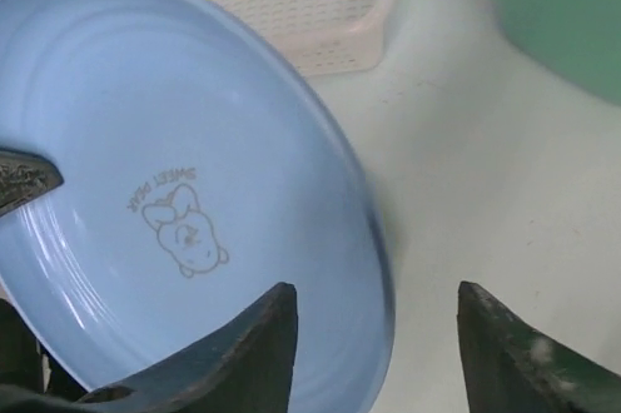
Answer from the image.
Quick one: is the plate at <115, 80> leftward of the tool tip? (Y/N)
Y
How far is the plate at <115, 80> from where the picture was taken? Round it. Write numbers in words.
Twenty centimetres
